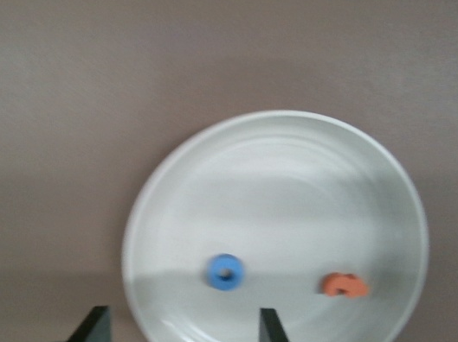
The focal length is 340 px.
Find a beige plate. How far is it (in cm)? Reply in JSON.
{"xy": [293, 166], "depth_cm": 22.5}
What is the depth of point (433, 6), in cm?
21.6
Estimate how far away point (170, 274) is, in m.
0.233
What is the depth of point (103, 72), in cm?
21.4
